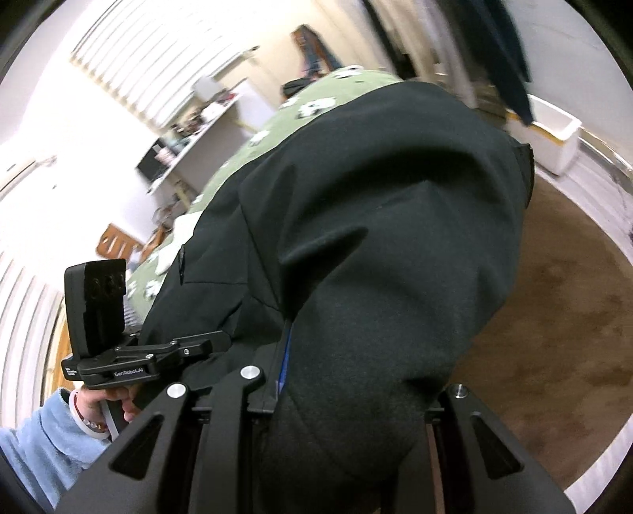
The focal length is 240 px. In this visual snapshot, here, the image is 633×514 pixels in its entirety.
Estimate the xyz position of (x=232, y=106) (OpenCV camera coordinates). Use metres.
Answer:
(-0.698, -1.314, 1.652)

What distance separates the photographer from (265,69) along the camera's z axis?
1.528 metres

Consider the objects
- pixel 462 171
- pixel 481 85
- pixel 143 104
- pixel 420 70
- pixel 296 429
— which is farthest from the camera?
pixel 143 104

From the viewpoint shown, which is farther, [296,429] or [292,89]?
[292,89]

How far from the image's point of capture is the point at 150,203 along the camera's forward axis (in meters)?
1.908

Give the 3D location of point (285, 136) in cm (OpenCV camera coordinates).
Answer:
(-9.9, -41.1, 71.3)

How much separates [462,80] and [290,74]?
155.3 centimetres

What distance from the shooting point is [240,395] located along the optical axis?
0.068 m

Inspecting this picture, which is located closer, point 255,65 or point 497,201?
point 497,201

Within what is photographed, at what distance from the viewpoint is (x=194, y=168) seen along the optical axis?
184.1cm

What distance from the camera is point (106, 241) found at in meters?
1.595

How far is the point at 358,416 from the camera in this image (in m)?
0.058

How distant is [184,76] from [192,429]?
2225mm

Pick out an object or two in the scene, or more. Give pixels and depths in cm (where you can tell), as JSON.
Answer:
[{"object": "green bedspread", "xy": [277, 119], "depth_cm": 81.1}, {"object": "brown floor", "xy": [554, 316]}, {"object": "white box", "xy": [554, 134]}]

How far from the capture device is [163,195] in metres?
1.833

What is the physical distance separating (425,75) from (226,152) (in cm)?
169.1

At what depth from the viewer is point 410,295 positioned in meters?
0.071

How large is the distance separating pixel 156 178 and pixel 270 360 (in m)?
2.130
